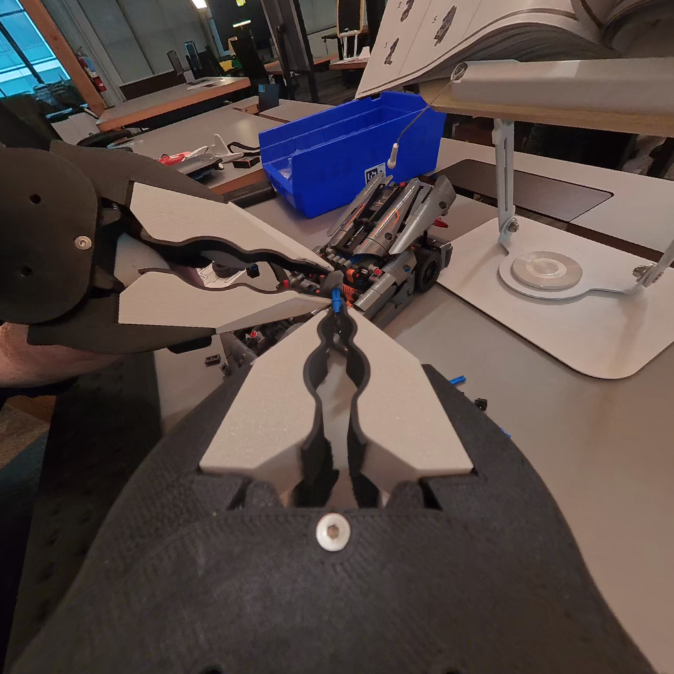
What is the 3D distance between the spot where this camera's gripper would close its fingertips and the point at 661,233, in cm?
40.6

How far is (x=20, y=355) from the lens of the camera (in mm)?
183

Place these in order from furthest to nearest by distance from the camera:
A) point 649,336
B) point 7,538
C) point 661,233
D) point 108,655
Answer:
point 7,538 → point 661,233 → point 649,336 → point 108,655

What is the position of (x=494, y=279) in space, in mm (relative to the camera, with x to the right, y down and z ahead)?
(174, -64, 312)

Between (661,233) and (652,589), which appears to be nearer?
(652,589)

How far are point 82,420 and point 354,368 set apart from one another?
11.98 inches

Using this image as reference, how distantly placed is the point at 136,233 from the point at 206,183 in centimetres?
59.7

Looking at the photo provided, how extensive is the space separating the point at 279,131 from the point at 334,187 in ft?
0.686

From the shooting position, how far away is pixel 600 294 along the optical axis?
0.272 meters

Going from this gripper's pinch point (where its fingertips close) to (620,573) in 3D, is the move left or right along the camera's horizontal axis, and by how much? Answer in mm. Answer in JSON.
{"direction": "right", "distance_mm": 153}

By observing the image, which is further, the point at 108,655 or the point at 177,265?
the point at 177,265

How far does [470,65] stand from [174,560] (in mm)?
319

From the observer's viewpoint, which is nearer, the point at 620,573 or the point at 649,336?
the point at 620,573

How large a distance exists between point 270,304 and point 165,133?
1548mm

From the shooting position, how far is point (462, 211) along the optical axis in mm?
420

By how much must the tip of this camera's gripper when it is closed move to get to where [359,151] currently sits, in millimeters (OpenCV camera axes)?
(35, -279, 296)

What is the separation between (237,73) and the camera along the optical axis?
419.8 cm

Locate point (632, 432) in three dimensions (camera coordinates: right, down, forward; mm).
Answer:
(204, 66, 195)

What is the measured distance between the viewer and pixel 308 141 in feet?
1.924

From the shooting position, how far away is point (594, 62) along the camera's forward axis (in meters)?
0.158

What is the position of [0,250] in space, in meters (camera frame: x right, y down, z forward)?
(-0.135, -0.035, 0.113)

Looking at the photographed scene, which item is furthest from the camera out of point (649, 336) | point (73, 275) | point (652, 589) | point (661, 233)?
point (661, 233)

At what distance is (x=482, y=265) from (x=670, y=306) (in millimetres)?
158

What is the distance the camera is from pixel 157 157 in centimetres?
92.5

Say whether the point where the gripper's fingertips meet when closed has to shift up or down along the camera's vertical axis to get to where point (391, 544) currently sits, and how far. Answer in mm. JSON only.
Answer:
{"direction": "down", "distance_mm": 50}

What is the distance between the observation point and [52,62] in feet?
13.531

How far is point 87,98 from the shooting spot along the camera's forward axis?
3.420 m
